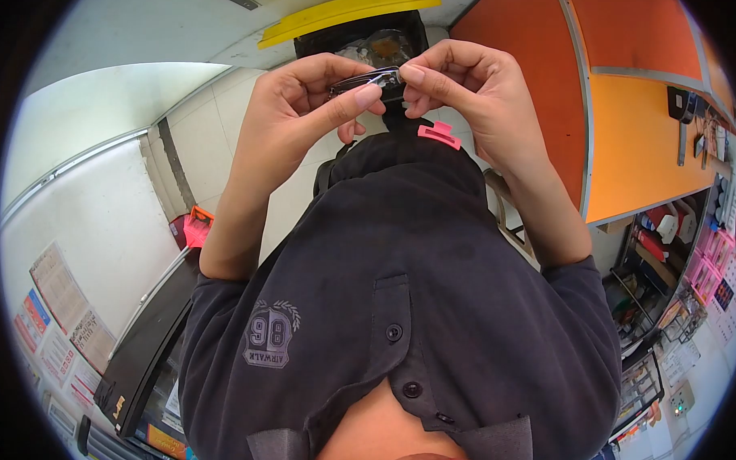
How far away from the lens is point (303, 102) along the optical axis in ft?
0.499

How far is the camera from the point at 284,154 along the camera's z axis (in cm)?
13.6

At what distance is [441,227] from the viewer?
0.203 m

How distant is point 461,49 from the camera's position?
0.119 m

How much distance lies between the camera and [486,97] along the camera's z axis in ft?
0.407

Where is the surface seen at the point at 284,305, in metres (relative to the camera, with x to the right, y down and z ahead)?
(-0.065, 0.058, 0.179)

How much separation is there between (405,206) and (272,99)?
153mm

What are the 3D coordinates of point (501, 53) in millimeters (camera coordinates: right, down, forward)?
(84, -115, 112)

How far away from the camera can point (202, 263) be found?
0.830ft

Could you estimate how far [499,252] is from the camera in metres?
0.178

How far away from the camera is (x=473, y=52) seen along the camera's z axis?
0.386ft

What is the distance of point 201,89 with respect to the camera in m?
1.018

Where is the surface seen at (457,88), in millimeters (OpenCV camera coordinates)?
(53, -86, 124)
